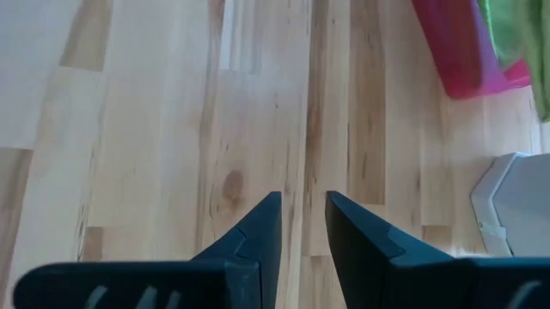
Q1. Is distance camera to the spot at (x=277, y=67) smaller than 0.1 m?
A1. nope

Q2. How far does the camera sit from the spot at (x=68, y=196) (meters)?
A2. Looks like 0.214 m.

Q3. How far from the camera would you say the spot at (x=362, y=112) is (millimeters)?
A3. Estimated at 290 mm.

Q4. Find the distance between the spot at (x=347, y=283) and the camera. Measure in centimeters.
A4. Depth: 8.5 cm.

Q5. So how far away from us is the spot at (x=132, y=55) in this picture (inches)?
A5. Maybe 9.4 in.

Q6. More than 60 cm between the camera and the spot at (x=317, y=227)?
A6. nope

